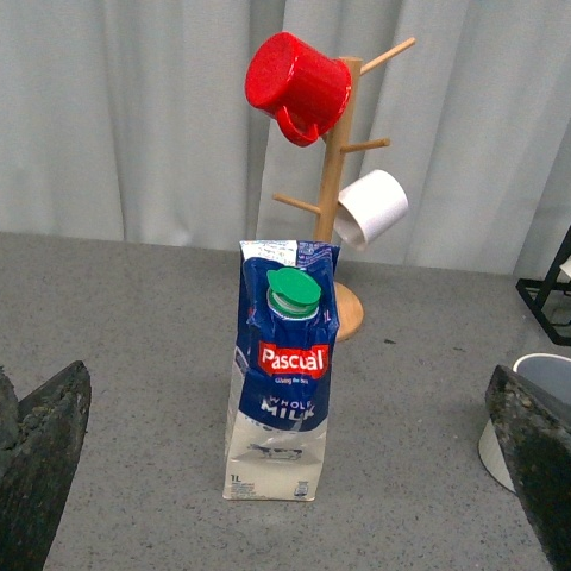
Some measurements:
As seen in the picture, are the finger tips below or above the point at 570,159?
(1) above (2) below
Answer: 2
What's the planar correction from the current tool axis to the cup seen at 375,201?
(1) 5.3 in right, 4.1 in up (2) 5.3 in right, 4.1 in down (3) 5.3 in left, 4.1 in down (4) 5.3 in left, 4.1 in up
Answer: 2
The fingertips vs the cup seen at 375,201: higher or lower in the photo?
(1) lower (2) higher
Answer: 1
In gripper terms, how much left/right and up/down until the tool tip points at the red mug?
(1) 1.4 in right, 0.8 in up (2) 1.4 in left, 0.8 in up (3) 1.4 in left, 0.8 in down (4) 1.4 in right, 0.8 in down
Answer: 1
